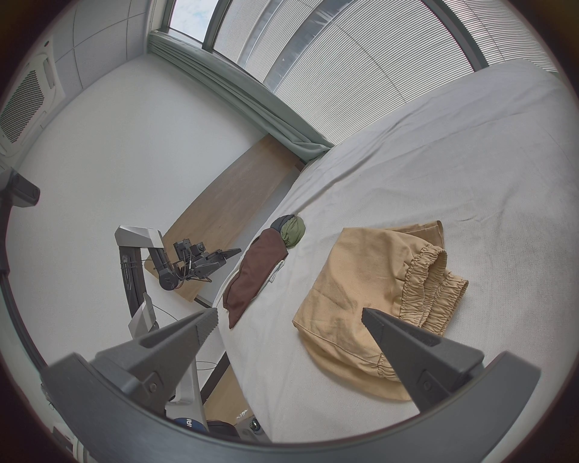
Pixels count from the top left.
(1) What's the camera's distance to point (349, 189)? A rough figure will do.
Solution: 0.51 metres or so.
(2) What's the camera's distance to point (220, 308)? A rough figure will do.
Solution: 0.71 metres or so.
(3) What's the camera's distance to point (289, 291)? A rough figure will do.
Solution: 0.41 metres or so.
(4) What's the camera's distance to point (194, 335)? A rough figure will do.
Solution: 0.06 metres or so.
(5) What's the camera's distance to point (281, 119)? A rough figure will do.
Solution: 1.13 metres or so.
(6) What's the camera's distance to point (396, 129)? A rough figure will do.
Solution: 0.51 metres or so.
